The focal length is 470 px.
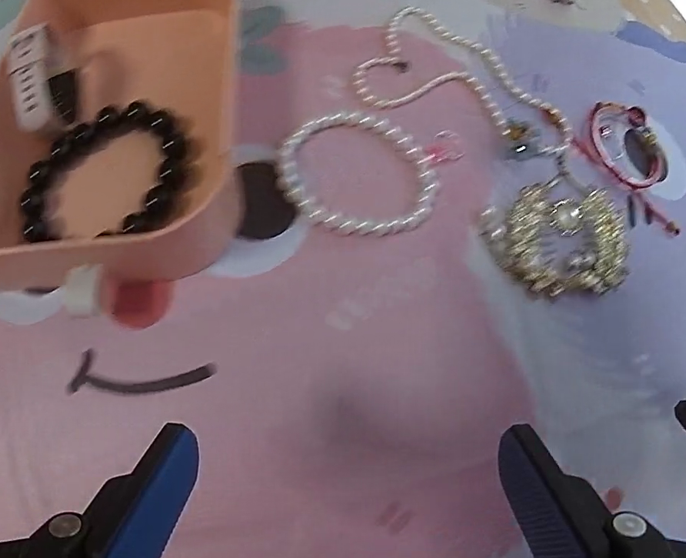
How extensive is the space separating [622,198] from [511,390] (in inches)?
5.62

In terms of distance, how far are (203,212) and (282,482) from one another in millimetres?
116

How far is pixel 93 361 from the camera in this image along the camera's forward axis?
0.193 metres

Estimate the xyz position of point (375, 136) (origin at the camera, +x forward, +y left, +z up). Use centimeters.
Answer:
(24.0, -1.7, 7.5)

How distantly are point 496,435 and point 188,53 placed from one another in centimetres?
26.3

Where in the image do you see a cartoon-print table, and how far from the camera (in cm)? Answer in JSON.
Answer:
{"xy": [363, 544], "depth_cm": 18.4}

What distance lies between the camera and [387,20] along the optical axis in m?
0.268

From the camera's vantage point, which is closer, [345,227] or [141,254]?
[141,254]

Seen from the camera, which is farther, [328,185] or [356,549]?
[328,185]

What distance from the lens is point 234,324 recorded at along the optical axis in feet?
0.674

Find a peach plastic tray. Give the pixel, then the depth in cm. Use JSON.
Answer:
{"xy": [209, 67], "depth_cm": 24.1}

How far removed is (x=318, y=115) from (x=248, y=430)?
161 millimetres

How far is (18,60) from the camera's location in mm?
175

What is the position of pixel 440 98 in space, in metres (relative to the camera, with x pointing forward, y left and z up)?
(0.253, -0.055, 0.103)

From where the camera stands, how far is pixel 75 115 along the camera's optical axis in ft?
0.719

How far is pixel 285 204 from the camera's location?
22.4 centimetres

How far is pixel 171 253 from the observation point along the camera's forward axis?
0.596 feet

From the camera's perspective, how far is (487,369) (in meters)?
0.211

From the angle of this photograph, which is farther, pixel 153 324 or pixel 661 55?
pixel 661 55
